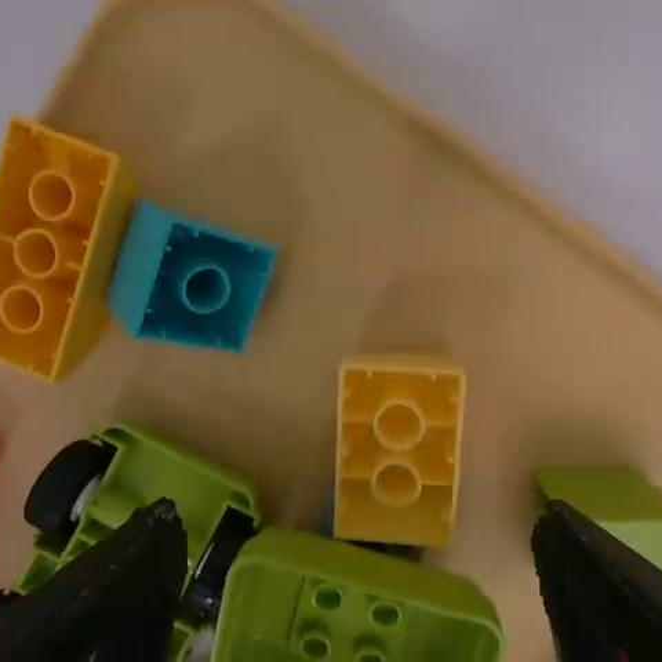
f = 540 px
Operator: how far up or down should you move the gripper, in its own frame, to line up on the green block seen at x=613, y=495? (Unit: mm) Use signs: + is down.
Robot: 28
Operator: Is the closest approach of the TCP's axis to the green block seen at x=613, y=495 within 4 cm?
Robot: nope
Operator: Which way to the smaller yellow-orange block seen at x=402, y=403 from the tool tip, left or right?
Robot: right
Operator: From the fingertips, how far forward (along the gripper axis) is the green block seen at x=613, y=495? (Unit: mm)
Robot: 39
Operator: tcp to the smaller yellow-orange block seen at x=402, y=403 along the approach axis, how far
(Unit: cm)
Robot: 4.8
